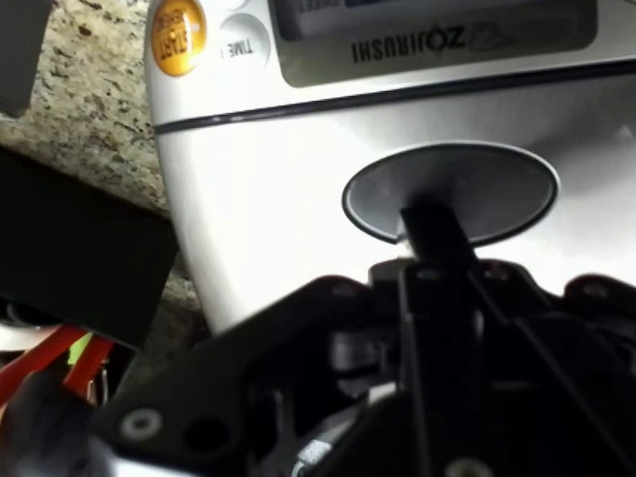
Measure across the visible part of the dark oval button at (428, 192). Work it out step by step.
Physical size ≈ 5.9 cm
Endpoints: (345, 189), (556, 197)
Size in the image = √((556 − 345)² + (197 − 189)²) = 211 px
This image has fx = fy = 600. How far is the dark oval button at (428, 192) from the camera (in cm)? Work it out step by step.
Depth = focal length × physical size ÷ size in the image = 600 × 5.9 ÷ 211 = 16.8 cm
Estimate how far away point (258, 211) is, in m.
0.190
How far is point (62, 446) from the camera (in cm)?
24.0
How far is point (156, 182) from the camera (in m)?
0.457
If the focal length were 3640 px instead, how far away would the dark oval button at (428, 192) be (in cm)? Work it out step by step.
Depth = focal length × physical size ÷ size in the image = 3640 × 5.9 ÷ 211 = 101.8 cm
